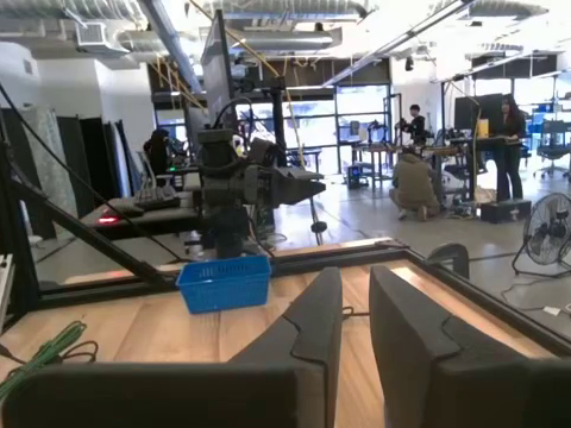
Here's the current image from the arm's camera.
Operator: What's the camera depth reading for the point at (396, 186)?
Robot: 4.7 meters
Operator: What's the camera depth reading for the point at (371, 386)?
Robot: 0.4 meters
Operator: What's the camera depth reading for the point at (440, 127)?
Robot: 5.0 meters
